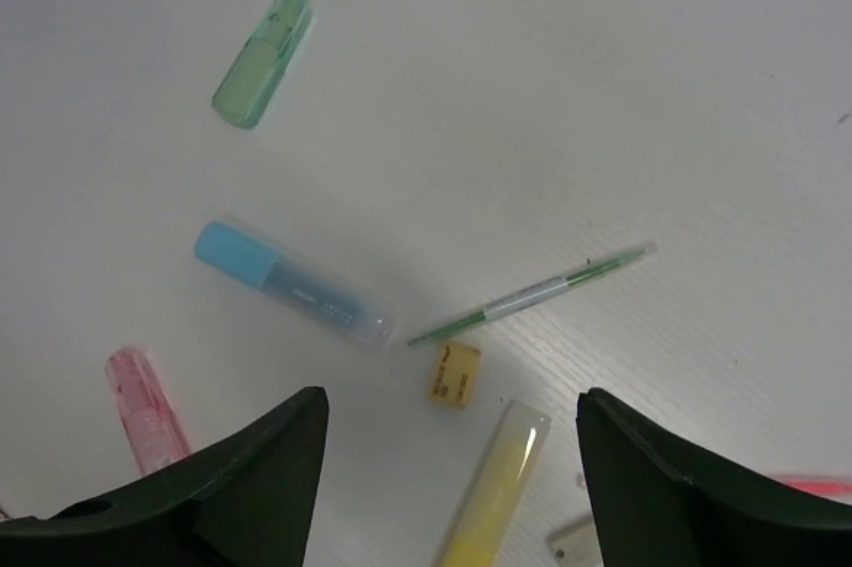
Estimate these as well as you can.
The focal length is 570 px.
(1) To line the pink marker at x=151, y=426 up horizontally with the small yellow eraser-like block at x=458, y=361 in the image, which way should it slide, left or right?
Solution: right
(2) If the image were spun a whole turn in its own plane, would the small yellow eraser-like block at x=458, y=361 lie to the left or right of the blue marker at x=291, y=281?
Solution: right
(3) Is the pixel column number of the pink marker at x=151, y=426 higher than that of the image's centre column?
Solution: no
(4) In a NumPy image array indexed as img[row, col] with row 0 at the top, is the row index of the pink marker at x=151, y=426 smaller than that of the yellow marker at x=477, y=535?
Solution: yes
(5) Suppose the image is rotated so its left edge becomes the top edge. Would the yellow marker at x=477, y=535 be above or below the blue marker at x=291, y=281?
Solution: below
